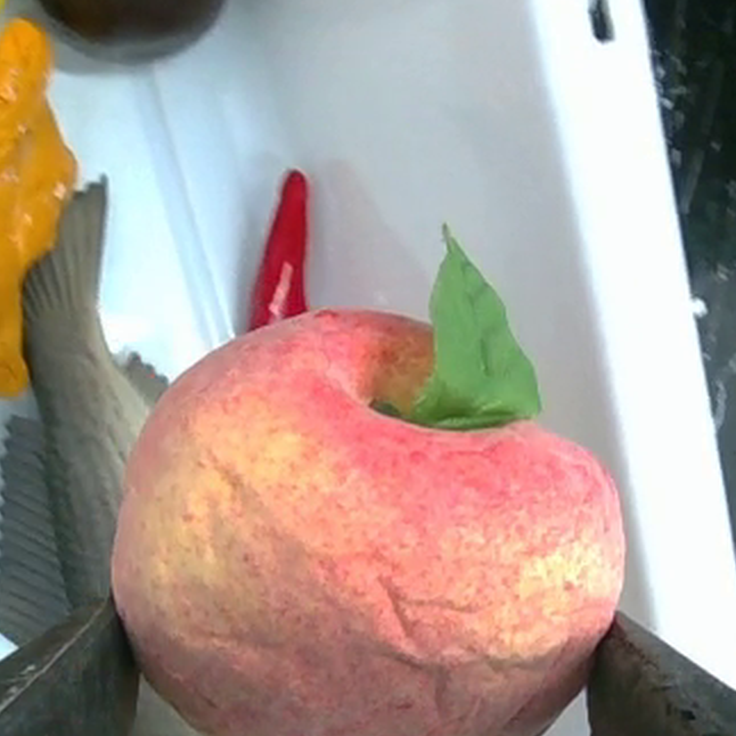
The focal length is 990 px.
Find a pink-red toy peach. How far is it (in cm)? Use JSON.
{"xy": [361, 557], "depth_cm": 11.2}
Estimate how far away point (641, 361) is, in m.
0.199
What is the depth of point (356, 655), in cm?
11.4
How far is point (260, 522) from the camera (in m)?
0.114
